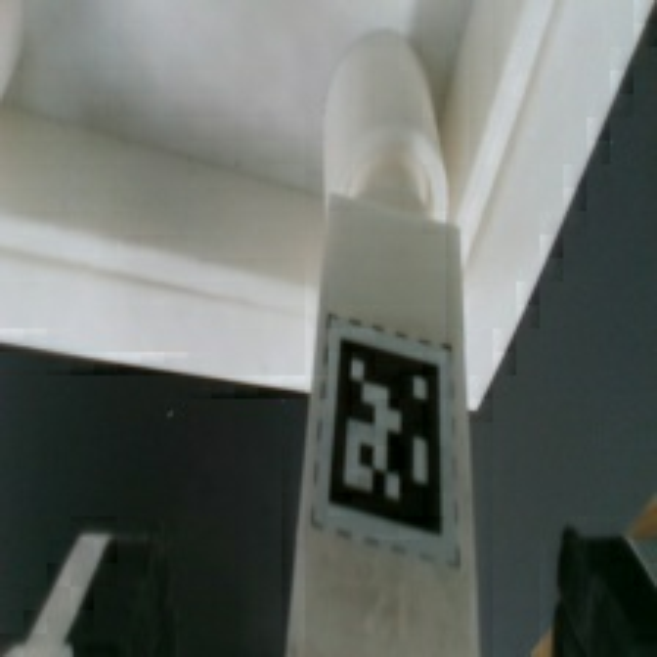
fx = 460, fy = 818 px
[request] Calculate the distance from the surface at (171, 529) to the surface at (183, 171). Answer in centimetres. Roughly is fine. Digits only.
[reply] 14
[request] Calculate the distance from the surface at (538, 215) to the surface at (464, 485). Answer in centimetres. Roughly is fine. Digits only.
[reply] 6
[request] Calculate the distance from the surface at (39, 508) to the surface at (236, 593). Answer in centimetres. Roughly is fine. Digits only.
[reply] 11
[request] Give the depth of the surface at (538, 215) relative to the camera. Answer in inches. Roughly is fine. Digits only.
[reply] 5
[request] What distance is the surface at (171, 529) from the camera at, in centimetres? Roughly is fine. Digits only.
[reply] 24
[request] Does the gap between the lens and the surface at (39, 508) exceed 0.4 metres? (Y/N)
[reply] N.
